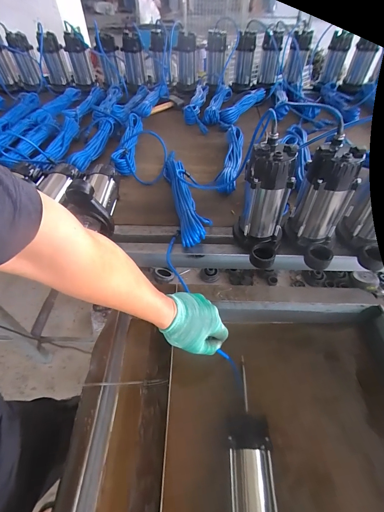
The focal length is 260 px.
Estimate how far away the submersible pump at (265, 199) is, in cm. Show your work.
Edges: (278, 133), (251, 264)
Actual span ~ 29.2 cm
Span in the image = sqrt((278 - 251)**2 + (264 - 133)**2) = 134 px
Distance = focal length * actual span / span in the image = 260 * 29.2 / 134 = 56.7 cm
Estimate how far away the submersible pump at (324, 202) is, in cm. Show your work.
Edges: (350, 145), (306, 265)
Actual span ~ 27.3 cm
Span in the image = sqrt((350 - 306)**2 + (265 - 145)**2) = 128 px
Distance = focal length * actual span / span in the image = 260 * 27.3 / 128 = 55.5 cm
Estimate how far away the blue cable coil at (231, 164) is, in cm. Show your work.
Edges: (238, 127), (222, 193)
Actual span ~ 23.0 cm
Span in the image = sqrt((238 - 222)**2 + (193 - 127)**2) = 68 px
Distance = focal length * actual span / span in the image = 260 * 23.0 / 68 = 87.9 cm
